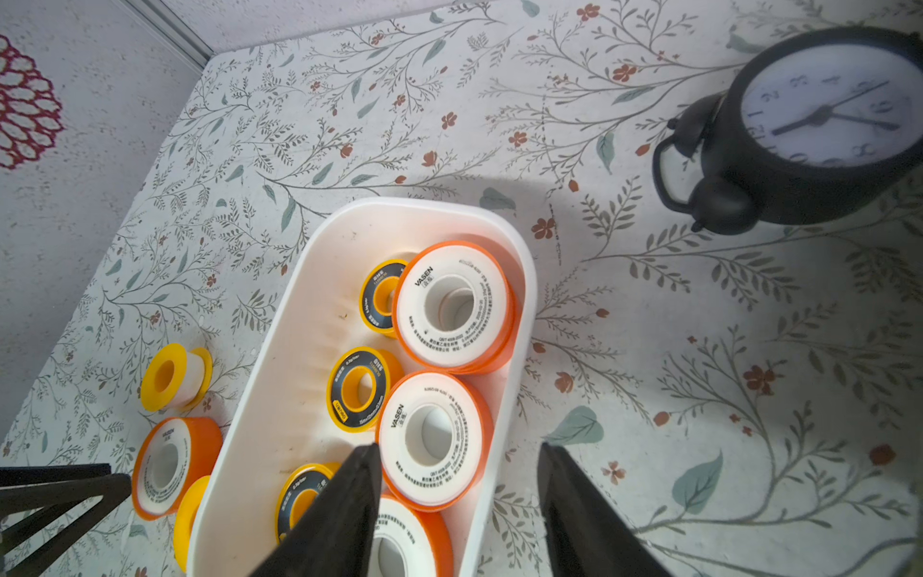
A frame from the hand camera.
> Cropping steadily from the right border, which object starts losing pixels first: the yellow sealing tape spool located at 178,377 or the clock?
the clock
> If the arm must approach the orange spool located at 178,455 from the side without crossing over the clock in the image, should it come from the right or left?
left
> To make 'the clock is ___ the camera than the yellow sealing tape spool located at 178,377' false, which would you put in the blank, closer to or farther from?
farther from
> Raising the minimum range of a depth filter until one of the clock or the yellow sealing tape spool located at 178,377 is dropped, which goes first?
the clock
